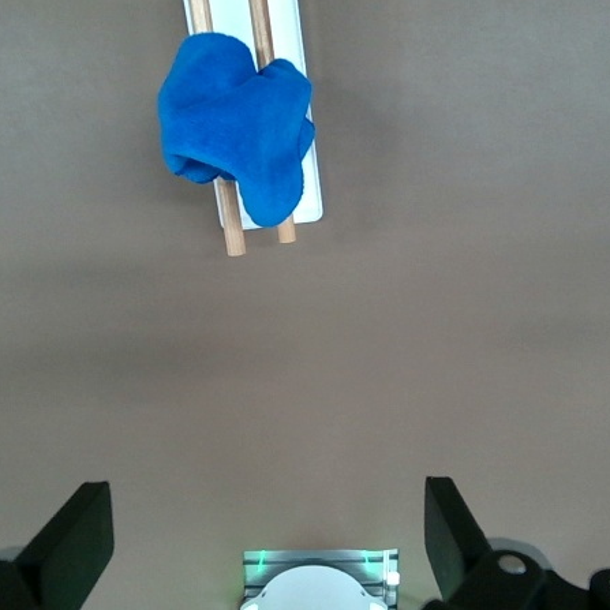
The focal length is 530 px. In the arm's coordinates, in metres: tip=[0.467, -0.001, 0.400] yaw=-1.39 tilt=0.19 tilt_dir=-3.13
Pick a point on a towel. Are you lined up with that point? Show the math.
Towel: pixel (232, 126)
Where the gripper would land: (306, 242)
Gap right in the picture: about -0.038 m
Gap up in the picture: about 0.113 m
Picture right, in the arm's axes = (cos(yaw), sin(yaw)) = (cos(-1.39), sin(-1.39)) = (0.180, -0.984)
Picture up, in the arm's axes = (-sin(yaw), cos(yaw)) = (0.984, 0.180)
Move = gap right * picture right + gap up * picture up = -0.038 * (0.180, -0.984) + 0.113 * (0.984, 0.180) = (0.104, 0.058) m
New position = tip + move = (0.467, -0.001) + (0.104, 0.058) = (0.571, 0.057) m
Distance to move = sqrt(0.104^2 + 0.058^2) = 0.119 m
Lined up (within 0.02 m)? 0.119 >= 0.02, so no
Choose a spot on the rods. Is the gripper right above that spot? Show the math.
Rods: pixel (232, 221)
Where the gripper would land: (306, 242)
Gap right in the picture: about -0.054 m
Gap up in the picture: about 0.042 m
Picture right, in the arm's axes = (cos(yaw), sin(yaw)) = (cos(-1.39), sin(-1.39)) = (0.180, -0.984)
Picture up, in the arm's axes = (-sin(yaw), cos(yaw)) = (0.984, 0.180)
Move = gap right * picture right + gap up * picture up = -0.054 * (0.180, -0.984) + 0.042 * (0.984, 0.180) = (0.032, 0.061) m
New position = tip + move = (0.467, -0.001) + (0.032, 0.061) = (0.499, 0.060) m
Distance to move = sqrt(0.032^2 + 0.061^2) = 0.069 m
Lined up (within 0.02 m)? 0.069 >= 0.02, so no
